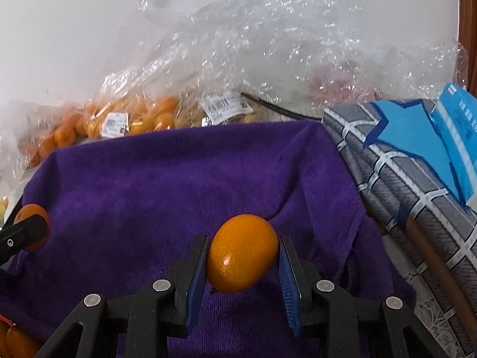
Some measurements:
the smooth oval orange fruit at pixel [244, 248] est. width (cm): 4.0
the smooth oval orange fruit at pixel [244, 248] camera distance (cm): 10.1
